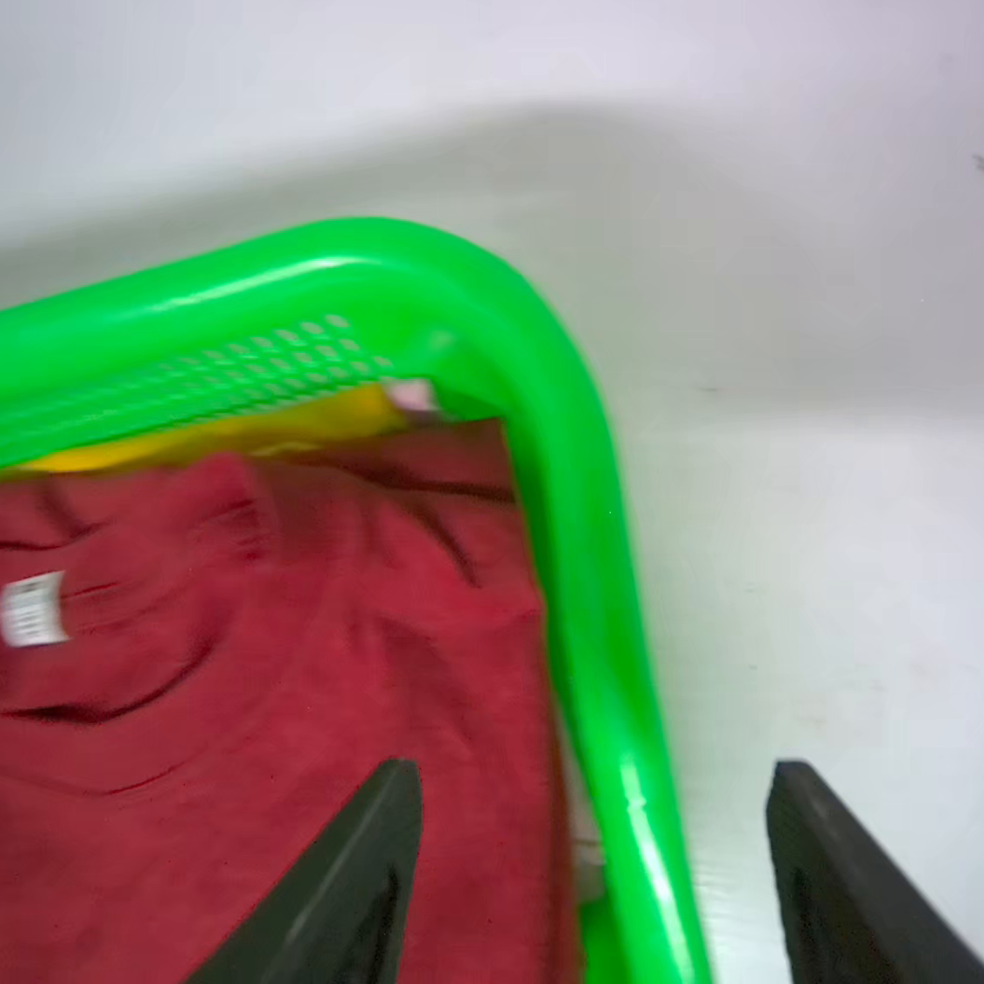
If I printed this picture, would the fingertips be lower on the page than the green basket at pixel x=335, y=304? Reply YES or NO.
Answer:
YES.
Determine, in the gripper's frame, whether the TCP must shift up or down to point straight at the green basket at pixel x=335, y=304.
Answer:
Up.
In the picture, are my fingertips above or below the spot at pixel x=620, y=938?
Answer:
Above.
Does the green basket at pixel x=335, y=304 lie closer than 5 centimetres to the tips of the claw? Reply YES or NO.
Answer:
NO.
